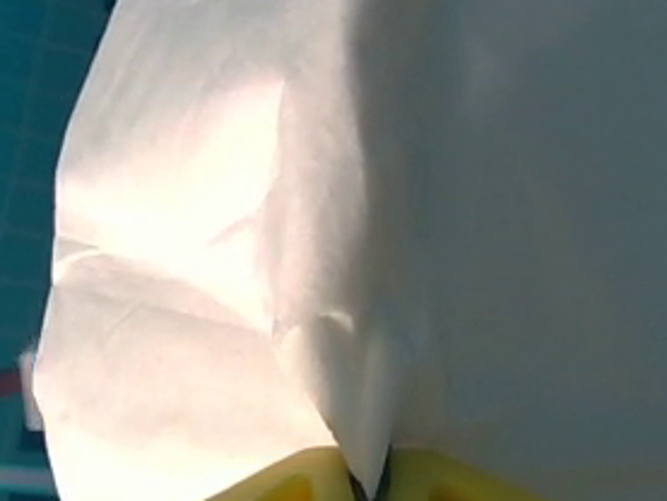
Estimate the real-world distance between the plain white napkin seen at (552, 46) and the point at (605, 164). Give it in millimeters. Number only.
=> 15
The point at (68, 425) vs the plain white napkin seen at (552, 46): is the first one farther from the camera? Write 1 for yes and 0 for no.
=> 1
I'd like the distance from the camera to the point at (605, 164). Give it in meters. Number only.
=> 0.106
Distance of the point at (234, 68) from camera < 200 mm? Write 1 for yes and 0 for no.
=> 1
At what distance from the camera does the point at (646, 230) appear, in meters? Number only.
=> 0.109
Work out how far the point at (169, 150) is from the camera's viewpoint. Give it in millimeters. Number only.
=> 105
